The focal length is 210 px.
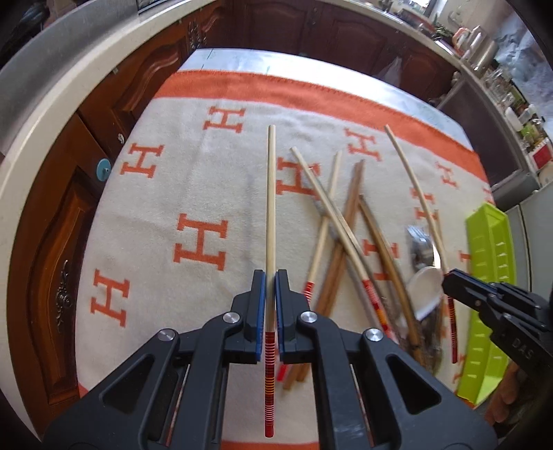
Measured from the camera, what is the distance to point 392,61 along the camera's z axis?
65.7cm

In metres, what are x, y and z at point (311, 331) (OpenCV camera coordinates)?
(0.016, 0.044, 0.072)

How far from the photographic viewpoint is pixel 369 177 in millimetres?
224

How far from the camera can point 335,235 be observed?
7.60 inches

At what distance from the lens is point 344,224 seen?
0.196 m

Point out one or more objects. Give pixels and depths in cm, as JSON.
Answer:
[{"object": "blanket", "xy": [166, 194], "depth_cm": 18.8}]

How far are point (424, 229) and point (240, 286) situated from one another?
22.0cm

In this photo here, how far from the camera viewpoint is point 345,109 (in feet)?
0.871

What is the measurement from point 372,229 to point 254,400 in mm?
196

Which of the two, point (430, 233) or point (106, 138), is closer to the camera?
point (430, 233)

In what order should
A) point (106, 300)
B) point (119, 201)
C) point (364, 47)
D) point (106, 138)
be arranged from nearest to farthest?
point (106, 300), point (119, 201), point (106, 138), point (364, 47)

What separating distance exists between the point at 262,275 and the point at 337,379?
7.3 centimetres

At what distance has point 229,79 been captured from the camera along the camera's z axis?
0.864 ft

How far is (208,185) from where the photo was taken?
0.645ft

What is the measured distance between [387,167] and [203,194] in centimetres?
21.9

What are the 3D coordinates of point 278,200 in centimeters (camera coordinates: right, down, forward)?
(0.7, -1.6, 20.0)

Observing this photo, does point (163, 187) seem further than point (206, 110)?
No

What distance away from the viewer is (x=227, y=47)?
0.674 metres
